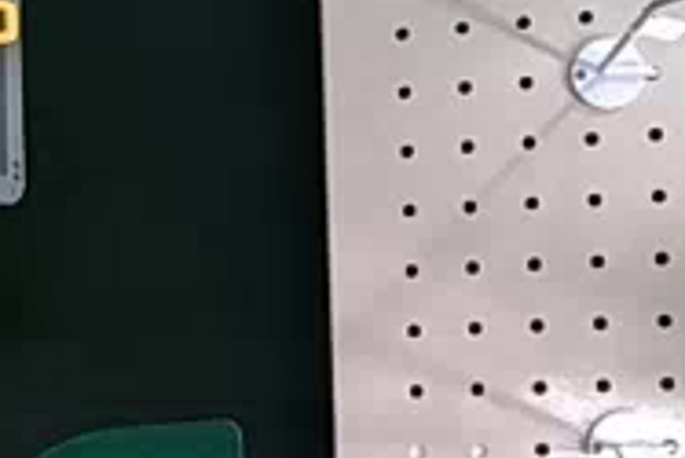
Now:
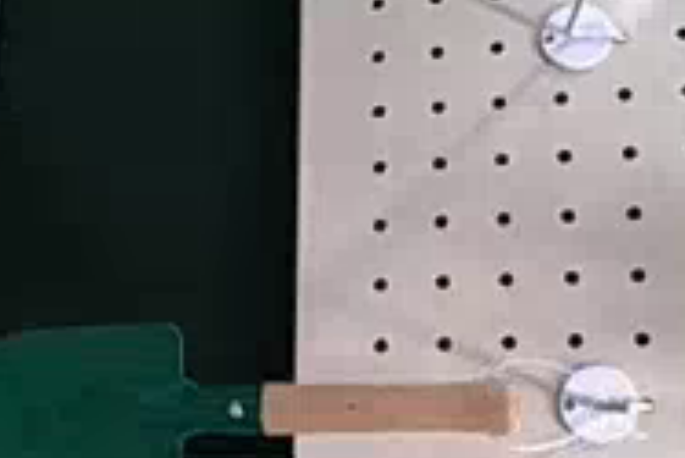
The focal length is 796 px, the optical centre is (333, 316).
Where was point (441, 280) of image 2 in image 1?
[473, 326]
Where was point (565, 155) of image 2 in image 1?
[595, 199]
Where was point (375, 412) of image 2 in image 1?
out of view
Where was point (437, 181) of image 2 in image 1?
[467, 225]
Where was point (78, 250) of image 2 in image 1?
[108, 288]
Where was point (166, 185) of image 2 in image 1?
[192, 219]
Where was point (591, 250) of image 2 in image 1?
[620, 296]
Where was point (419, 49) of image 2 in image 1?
[446, 84]
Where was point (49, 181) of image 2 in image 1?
[72, 216]
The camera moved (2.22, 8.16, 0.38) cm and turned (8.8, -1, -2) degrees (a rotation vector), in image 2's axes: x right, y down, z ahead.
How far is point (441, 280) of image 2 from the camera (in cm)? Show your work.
Same point in image 1: (473, 326)
Lens distortion: small
Without the rotation = (473, 326) rotated by (-8.8, 1, 2) degrees = (487, 455)
Parallax in y = 455 − 280 = 175 px
Pixels from centre = 455 − 316 = 139 px
Depth = (focal length × move down − pixels from centre × move ahead) ÷ parallax = (796 × 8.16 − 139 × 0.38) ÷ 175 = (6495.36 − 52.82) ÷ 175 = 6442.54 ÷ 175 = 36.8 cm
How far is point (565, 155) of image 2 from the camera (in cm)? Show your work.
Same point in image 1: (595, 199)
Lens distortion: small
Without the rotation = (595, 199) rotated by (-8.8, 1, 2) degrees = (610, 331)
Parallax in y = 331 − 155 = 176 px
Pixels from centre = 331 − 316 = 15 px
Depth = (focal length × move down − pixels from centre × move ahead) ÷ parallax = (796 × 8.16 − 15 × 0.38) ÷ 176 = (6495.36 − 5.7) ÷ 176 = 6489.66 ÷ 176 = 36.9 cm
